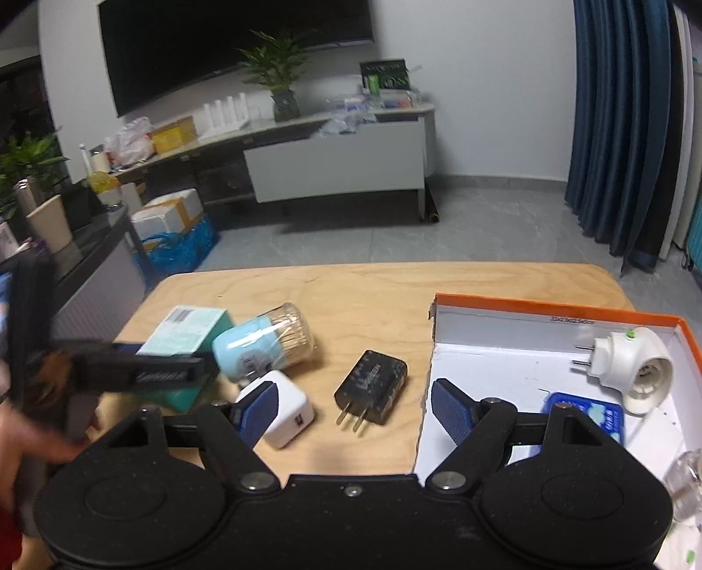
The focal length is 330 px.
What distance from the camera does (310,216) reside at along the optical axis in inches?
55.07

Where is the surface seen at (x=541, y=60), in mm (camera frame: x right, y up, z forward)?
(832, 1103, 956)

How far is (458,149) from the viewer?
1.361 meters

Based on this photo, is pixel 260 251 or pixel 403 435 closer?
pixel 403 435

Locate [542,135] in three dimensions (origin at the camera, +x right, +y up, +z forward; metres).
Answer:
(0.895, 0.823, 1.208)

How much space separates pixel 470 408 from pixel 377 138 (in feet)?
3.372

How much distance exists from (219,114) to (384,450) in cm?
160.4

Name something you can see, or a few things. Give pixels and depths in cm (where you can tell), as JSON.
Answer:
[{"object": "black two-prong charger", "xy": [371, 393], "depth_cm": 21.1}, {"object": "white cube charger", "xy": [285, 415]}, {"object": "blue flat packet", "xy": [592, 415]}, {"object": "white plug-in lamp socket", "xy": [632, 373], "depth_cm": 16.0}]

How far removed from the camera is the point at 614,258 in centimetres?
94.5

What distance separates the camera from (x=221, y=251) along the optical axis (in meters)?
1.283

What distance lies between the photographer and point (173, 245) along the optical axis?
3.511ft

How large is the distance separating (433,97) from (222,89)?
974 mm

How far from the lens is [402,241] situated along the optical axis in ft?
3.802

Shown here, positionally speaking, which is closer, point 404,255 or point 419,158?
point 419,158

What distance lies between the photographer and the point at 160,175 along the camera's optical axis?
3.871ft

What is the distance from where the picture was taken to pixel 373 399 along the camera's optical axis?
0.207 meters

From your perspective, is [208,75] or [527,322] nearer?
[527,322]

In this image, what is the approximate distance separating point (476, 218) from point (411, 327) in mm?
1124
